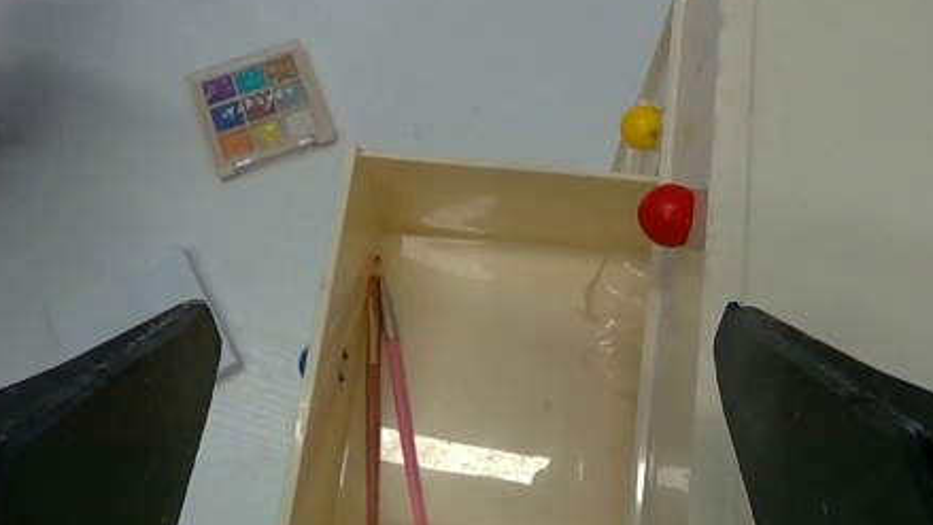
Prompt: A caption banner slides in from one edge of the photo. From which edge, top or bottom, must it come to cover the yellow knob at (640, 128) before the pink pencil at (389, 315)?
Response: Top.

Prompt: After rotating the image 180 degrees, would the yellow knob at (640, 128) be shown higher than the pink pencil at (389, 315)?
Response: No.

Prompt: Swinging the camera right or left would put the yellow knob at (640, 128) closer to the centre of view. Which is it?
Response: Right.

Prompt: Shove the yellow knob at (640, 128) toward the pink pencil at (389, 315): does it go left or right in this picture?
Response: Left.

